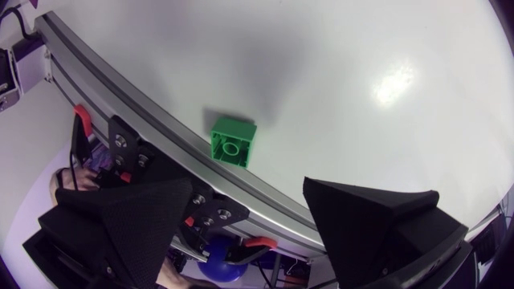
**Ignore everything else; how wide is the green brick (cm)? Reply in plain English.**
Best guess: 3.3 centimetres.

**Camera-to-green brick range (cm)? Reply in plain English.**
About 13.9 centimetres.

